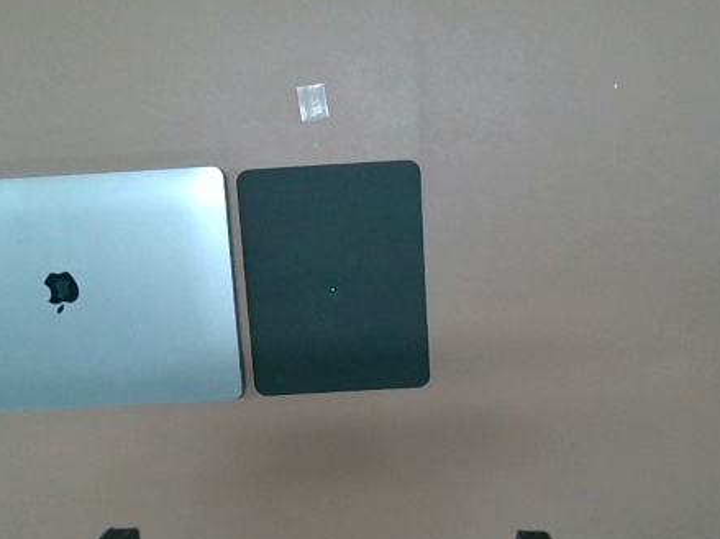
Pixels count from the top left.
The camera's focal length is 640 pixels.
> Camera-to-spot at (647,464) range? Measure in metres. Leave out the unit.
0.59
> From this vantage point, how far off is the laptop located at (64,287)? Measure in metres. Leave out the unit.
0.57
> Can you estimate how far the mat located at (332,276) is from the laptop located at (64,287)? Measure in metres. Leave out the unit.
0.24
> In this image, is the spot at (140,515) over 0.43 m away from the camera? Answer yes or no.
Yes.
